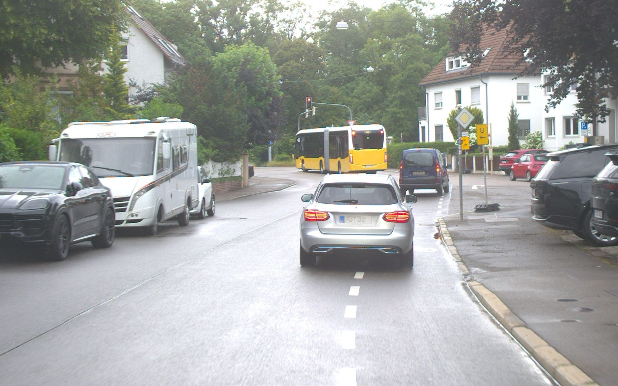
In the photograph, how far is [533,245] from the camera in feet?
68.2

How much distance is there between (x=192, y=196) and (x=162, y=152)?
6.02 ft

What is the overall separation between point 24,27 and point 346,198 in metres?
27.5

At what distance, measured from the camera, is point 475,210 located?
33942 millimetres

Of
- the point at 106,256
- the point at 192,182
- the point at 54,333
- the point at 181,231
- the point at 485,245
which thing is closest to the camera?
the point at 54,333

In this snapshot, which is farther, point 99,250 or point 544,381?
point 99,250

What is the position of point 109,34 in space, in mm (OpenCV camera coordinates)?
(-7836, -6098, 43784)

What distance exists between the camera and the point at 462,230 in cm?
2499

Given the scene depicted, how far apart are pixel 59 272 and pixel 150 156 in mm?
13756

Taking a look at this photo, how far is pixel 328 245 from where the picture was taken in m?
15.9

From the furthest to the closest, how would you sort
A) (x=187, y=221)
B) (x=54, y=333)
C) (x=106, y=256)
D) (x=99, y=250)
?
(x=187, y=221)
(x=99, y=250)
(x=106, y=256)
(x=54, y=333)

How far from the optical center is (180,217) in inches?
1017

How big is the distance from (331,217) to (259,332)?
5.40 m

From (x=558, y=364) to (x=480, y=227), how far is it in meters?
17.8

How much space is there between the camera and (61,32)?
41780 mm

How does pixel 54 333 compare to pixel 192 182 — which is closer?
pixel 54 333

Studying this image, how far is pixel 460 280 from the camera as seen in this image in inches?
611

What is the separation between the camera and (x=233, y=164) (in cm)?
5383

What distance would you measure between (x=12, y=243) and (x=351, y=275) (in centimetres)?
543

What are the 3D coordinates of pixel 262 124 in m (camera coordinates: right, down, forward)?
(-2.29, -3.31, 57.15)

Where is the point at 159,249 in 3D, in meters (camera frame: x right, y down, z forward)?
(-2.73, 1.10, 20.38)

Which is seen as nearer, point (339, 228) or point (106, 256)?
point (339, 228)

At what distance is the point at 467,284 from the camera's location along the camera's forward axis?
15089 millimetres
